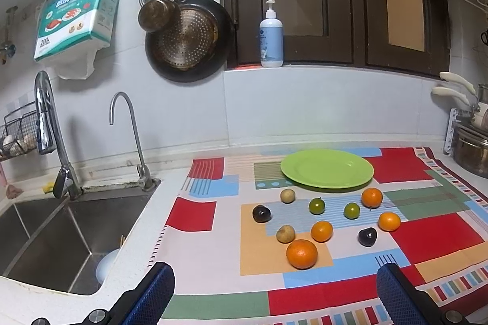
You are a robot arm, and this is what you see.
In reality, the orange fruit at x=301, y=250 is 41 mm wide.
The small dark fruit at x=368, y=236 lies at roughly 341 mm from the camera.
